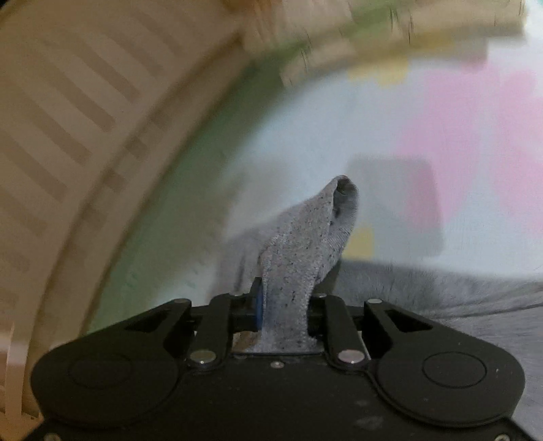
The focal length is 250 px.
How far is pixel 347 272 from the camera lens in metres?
0.239

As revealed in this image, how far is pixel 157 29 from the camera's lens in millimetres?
709

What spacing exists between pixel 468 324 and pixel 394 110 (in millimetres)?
301

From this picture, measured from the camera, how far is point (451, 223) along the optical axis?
0.629ft

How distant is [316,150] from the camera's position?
383 mm

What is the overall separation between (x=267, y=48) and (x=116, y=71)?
0.622 meters

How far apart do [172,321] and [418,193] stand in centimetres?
24.7

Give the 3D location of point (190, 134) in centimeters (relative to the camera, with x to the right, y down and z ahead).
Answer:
(-30.3, -32.1, 80.2)

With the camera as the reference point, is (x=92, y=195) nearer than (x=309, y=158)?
No

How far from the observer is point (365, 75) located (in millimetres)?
400

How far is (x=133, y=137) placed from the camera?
0.693 meters

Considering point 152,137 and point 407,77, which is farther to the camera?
point 152,137

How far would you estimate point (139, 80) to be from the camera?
71.6cm

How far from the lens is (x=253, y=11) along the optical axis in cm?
44.4

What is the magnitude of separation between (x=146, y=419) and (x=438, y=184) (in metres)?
0.277

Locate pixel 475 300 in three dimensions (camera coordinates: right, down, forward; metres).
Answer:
(0.156, 0.058, 0.147)

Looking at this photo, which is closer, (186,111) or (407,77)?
(407,77)

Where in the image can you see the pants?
(305, 251)
